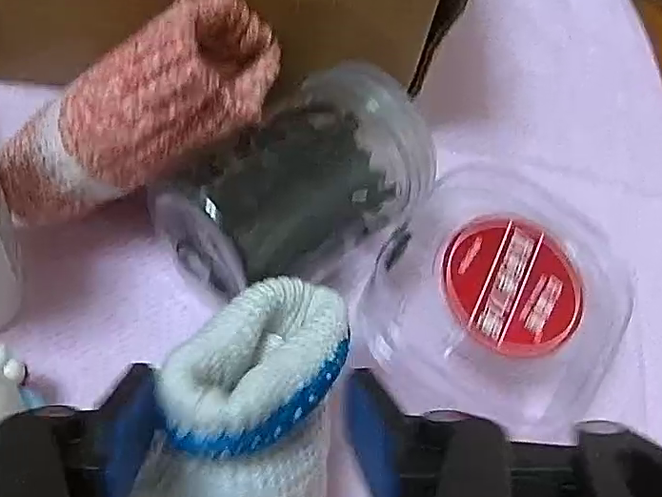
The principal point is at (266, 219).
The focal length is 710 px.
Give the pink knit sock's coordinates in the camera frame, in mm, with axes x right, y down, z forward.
(-15, -37, 177)
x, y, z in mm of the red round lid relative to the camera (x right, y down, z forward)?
(74, 18, 191)
